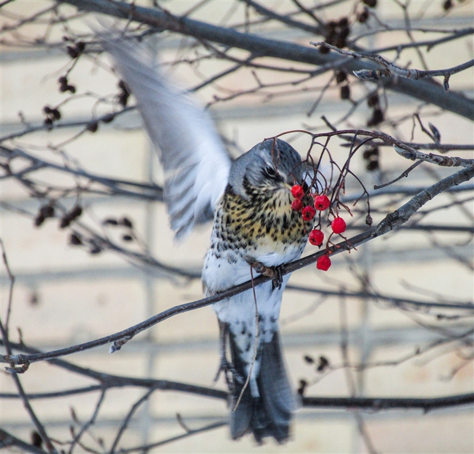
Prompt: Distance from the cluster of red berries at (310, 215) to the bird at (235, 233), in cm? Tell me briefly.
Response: Somewhere around 12.7 cm.

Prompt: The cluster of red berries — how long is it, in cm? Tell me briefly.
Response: 5.4 cm end to end.

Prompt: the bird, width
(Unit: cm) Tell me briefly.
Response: The bird: about 10.6 cm.

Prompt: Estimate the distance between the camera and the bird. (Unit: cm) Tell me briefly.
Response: 68.8 cm, roughly.

